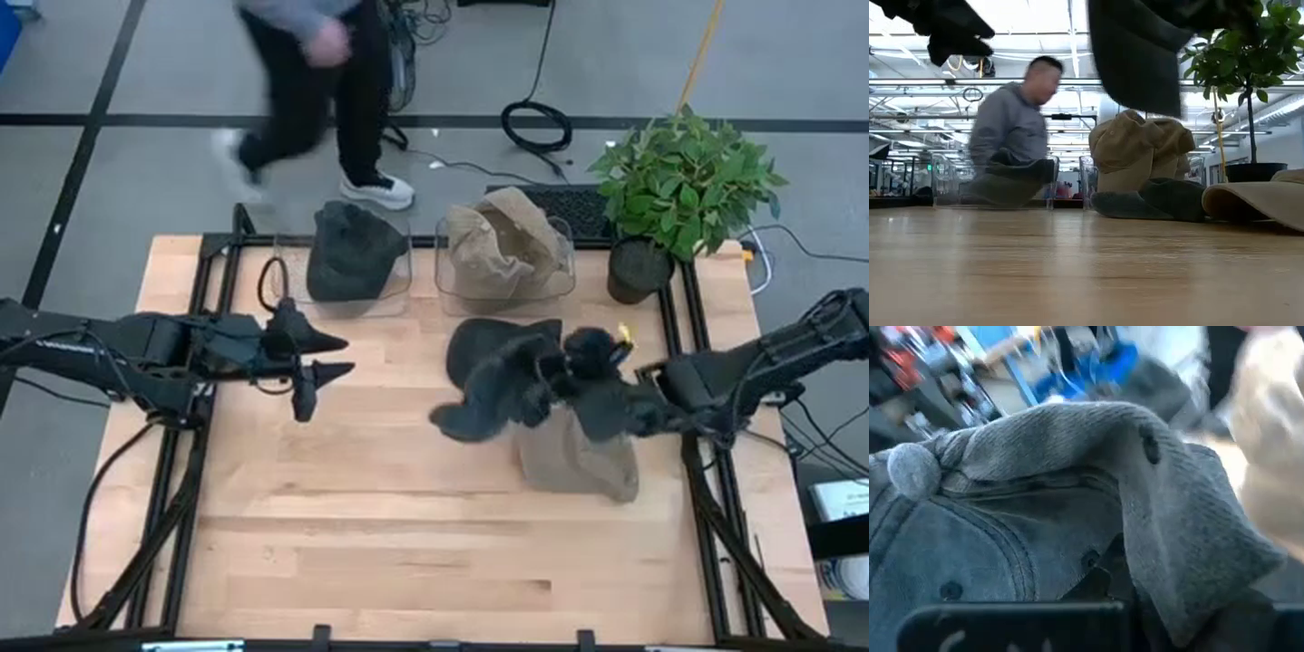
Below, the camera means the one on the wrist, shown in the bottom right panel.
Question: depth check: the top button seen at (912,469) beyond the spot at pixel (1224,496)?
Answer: Yep

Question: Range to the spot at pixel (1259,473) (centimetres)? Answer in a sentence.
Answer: In this image, the depth of the spot at pixel (1259,473) is roughly 28.6 centimetres.

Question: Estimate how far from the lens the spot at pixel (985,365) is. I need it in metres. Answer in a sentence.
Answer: The spot at pixel (985,365) is at a depth of 2.162 metres.

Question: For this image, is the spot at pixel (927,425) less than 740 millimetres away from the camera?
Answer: Yep

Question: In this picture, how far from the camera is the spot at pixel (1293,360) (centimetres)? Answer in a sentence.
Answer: The range from the camera to the spot at pixel (1293,360) is 22.7 centimetres.

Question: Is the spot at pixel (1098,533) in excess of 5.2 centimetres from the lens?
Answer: Yep

